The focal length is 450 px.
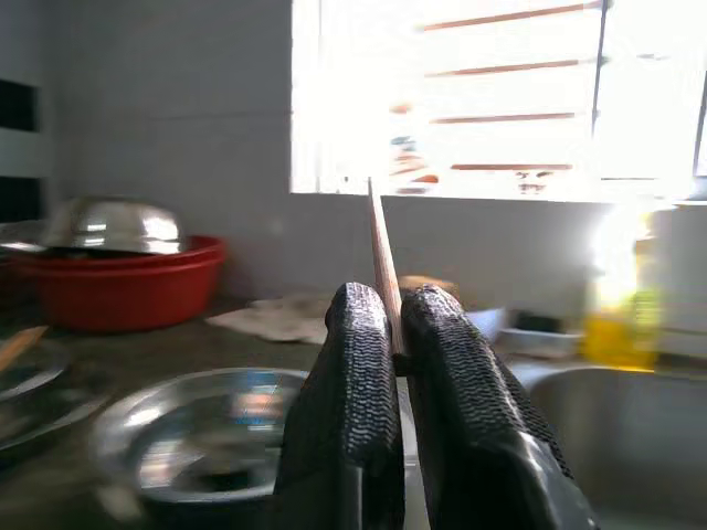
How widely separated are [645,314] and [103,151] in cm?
95.6

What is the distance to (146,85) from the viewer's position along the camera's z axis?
838mm

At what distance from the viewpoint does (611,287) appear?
50.7cm

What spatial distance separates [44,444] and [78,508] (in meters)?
0.078

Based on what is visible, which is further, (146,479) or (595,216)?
(595,216)

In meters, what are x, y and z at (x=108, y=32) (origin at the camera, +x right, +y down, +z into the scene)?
(-0.475, -0.433, 0.853)

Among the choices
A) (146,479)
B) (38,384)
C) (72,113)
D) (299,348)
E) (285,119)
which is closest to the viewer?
(146,479)

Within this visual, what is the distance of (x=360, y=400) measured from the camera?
0.061 m

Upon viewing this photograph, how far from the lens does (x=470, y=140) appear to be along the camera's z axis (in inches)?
32.87

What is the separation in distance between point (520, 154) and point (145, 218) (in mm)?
619

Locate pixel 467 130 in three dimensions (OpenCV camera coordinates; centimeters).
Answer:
(20.9, -23.7, 83.1)

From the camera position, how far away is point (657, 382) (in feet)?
1.623

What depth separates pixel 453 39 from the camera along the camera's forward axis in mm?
813

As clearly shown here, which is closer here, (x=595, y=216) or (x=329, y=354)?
(x=329, y=354)

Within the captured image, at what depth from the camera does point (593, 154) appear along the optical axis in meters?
0.644

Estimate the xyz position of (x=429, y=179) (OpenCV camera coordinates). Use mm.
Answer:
(142, -151, 860)

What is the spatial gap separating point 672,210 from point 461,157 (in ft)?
1.245

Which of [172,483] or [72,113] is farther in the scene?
[72,113]

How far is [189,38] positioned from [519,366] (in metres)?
0.777

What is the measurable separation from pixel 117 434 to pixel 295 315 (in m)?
0.420

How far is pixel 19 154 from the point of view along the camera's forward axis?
880mm

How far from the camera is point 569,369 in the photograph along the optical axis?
499 mm

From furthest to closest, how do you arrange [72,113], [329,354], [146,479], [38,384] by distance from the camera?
[72,113] → [38,384] → [146,479] → [329,354]
